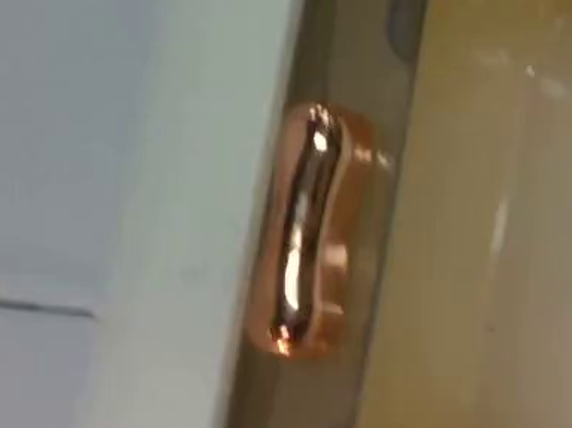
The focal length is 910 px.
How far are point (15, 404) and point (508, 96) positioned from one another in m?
0.284

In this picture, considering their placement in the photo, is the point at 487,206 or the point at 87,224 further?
the point at 87,224

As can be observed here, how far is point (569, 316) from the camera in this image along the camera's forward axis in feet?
1.303

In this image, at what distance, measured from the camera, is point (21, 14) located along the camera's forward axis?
0.436 m

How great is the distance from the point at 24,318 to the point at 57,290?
0.070ft

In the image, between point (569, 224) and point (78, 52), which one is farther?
point (78, 52)

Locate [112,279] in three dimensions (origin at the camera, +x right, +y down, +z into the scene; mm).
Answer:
(-93, 35, 492)

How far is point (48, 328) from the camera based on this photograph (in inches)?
18.49

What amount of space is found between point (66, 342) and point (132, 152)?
10.5cm

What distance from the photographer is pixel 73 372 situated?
48.3cm

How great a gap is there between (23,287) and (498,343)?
0.756 ft

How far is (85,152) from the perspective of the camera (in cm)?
47.0

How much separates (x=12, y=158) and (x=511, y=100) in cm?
23.8

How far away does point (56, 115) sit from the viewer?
17.92 inches

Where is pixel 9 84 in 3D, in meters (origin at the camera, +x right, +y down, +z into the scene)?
(-0.131, -0.062, 0.436)

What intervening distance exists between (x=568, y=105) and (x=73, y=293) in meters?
0.261

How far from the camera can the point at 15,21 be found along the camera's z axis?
435 millimetres

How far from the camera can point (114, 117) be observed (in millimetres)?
479

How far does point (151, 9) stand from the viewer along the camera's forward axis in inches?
19.21

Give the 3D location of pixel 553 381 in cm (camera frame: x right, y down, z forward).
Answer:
(11.5, 7.2, 39.6)
